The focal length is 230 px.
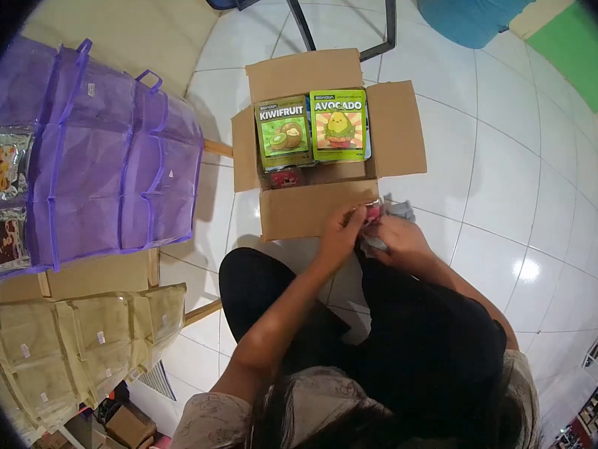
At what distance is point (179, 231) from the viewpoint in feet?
1.417

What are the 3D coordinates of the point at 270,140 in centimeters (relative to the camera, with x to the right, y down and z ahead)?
(-6.2, -18.0, 46.7)

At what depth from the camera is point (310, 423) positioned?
150 mm

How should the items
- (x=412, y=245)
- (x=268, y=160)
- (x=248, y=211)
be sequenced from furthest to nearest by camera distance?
1. (x=248, y=211)
2. (x=268, y=160)
3. (x=412, y=245)

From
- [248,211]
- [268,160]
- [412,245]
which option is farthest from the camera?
[248,211]

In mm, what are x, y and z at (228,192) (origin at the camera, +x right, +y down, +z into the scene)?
(-187, -86, 590)

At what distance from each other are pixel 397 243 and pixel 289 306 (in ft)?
0.637

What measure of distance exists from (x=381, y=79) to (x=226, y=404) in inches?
32.77

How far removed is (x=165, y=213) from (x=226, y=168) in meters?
0.242

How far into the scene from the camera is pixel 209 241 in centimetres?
62.2

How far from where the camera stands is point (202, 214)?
61.4cm

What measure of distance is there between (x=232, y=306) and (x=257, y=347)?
0.153 meters

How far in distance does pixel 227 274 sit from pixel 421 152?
1.499 feet

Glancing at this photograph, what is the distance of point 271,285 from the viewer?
1.571ft

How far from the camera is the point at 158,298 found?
36.0 cm

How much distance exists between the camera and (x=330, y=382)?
237 mm

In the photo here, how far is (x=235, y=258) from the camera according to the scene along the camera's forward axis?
476 millimetres

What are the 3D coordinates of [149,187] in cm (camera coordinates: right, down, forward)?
(-24.3, -6.2, 31.5)

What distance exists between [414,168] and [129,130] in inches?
19.14

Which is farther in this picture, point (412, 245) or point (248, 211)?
point (248, 211)

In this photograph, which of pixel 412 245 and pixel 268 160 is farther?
pixel 268 160

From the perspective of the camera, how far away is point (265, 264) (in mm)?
485
